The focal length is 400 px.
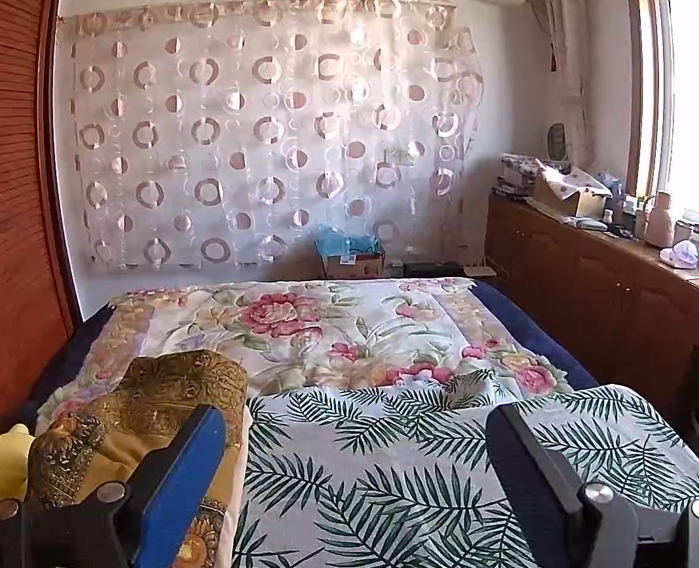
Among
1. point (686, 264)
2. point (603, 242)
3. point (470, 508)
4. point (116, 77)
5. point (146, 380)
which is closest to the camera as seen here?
point (470, 508)

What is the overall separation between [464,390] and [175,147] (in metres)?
1.742

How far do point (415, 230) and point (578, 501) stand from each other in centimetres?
216.7

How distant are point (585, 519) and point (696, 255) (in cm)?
161.6

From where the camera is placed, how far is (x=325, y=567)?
10.18 inches

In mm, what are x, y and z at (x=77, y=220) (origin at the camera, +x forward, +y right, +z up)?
(1804, -1466, 364)

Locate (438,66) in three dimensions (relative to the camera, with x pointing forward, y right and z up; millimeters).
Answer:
(1885, 465, 1160)

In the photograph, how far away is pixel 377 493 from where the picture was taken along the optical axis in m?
0.330

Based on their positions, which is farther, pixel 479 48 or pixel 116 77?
pixel 479 48

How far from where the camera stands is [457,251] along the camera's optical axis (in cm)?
227.3

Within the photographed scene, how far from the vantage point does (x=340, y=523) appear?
29.9cm

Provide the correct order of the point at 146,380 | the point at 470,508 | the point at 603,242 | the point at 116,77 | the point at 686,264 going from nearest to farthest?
the point at 470,508 → the point at 146,380 → the point at 686,264 → the point at 603,242 → the point at 116,77

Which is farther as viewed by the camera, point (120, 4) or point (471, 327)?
point (120, 4)

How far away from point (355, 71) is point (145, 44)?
3.543 ft

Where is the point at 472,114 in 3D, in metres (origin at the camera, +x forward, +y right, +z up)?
(2.008, 0.665, 0.935)

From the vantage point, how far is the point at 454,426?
1.352 ft

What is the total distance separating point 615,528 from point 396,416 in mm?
389

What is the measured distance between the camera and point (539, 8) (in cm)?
178.2

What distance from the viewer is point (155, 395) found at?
1.153 feet

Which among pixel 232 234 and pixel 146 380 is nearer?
pixel 146 380

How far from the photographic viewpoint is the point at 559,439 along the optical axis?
0.383m

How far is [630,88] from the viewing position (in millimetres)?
1445

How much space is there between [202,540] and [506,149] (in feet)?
7.721
